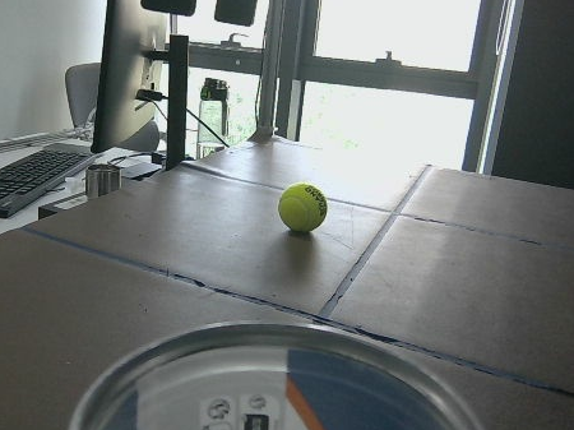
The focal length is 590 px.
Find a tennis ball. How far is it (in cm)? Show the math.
Position in the image: (301, 207)
Opposite edges: (285, 190), (319, 224)
Size in the image = sqrt((319 - 285)^2 + (224 - 190)^2) = 48 px
Physical size ≈ 6.5 cm
Distance from the camera = focal length * physical size / size in the image = 590 * 6.5 / 48 = 79.9 cm
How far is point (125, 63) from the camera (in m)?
1.064
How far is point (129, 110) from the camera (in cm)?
114.7
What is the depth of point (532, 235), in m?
0.890
